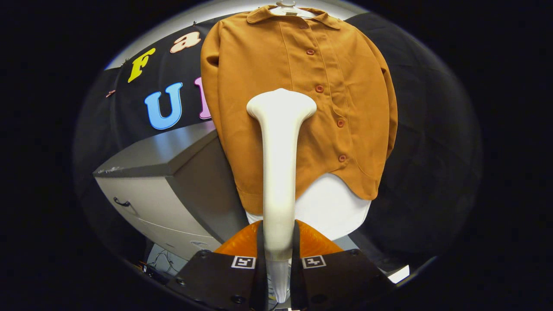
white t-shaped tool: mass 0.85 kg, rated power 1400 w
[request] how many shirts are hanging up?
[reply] just one
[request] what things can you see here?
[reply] a brown shirt on a hanger, a white t-shaped tool, a grey cabinet, colourful letters, a black curtain and the gripper with its orange fingers and printed markers.
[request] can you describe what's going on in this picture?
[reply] a gripper is holding a white t-shaped tool that looks like a garment steamer, up in front of a brown button-up shirt on a hanger. there's a grey cabinet with a dark top on the left, and colourful letters on a black curtain behind it. the view is round and distorted, like a fisheye lens.
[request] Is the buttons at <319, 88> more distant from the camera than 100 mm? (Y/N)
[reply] Y
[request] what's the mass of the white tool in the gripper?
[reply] the white tool has a mass of 0.85 kg.
